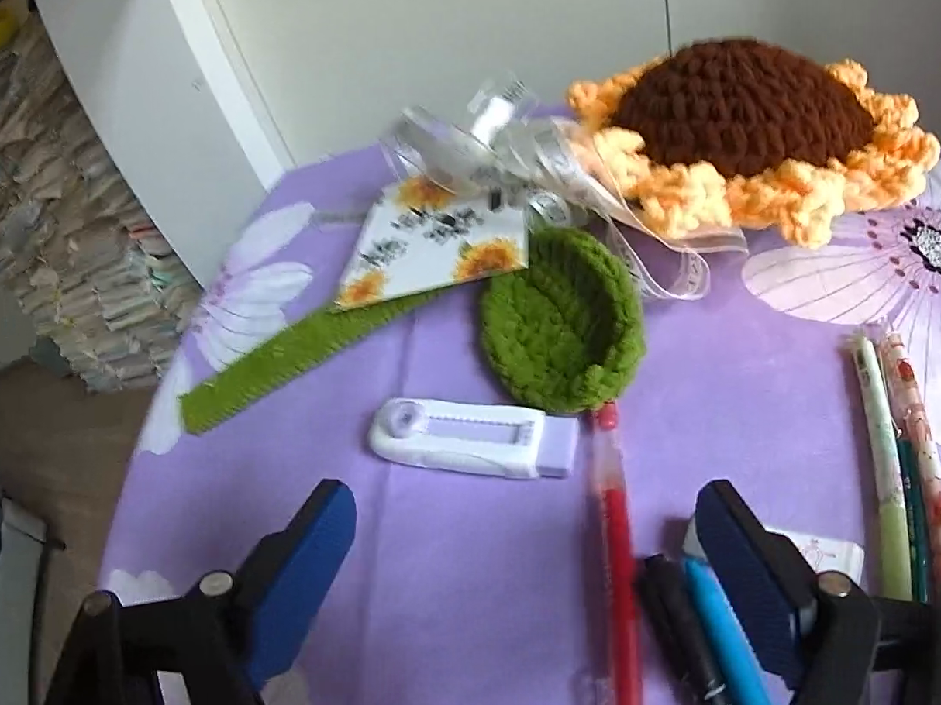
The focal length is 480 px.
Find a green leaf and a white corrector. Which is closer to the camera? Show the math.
Green leaf: pixel (561, 332), depth ≈ 18.6 cm
White corrector: pixel (472, 445), depth ≈ 16.3 cm
Comparison: 16.3 < 18.6
Closer to the camera: white corrector
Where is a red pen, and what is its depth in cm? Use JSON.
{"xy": [615, 596], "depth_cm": 12.9}
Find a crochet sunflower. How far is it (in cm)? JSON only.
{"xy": [747, 146], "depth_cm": 16.8}
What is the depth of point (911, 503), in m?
0.12
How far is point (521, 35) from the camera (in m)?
0.46
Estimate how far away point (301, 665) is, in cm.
13.0
